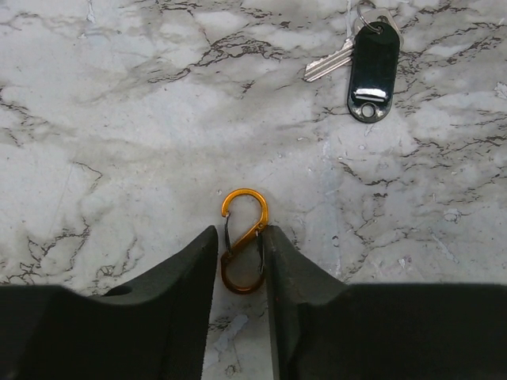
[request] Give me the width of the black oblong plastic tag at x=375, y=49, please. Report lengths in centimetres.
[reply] 2.2 cm
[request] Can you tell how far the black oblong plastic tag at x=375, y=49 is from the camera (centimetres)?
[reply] 15.1 cm
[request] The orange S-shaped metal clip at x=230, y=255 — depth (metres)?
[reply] 0.152 m
